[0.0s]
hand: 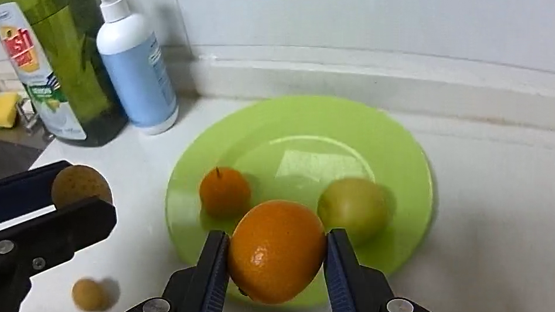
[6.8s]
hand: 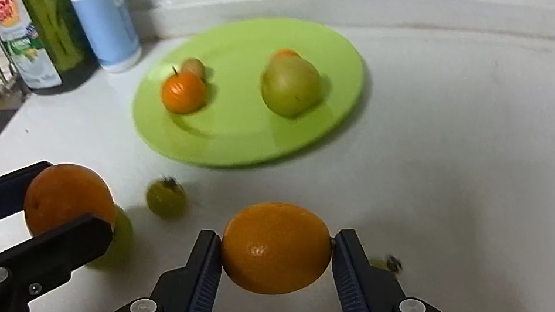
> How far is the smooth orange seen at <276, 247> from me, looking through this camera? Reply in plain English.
Somewhere near 0.108 m.
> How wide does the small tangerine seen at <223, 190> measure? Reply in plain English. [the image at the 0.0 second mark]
roughly 0.042 m
